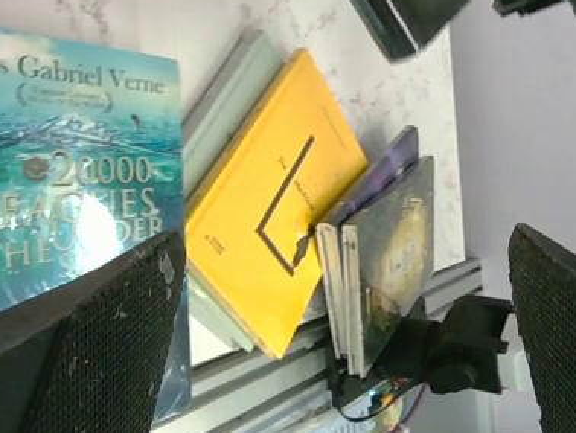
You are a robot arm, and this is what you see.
* **camera range to the spot at pixel (105, 34):** 40.3 cm
* **measured depth of the spot at pixel (503, 278):** 87.0 cm
* **the spot at pixel (444, 84) depth (from camera):** 81.5 cm
* **the spot at pixel (489, 215) z distance from camera:** 86.8 cm
* **additional distance the spot at pixel (247, 253) beyond the spot at pixel (137, 308):** 32.7 cm
* **camera depth of the spot at pixel (415, 76):** 74.7 cm
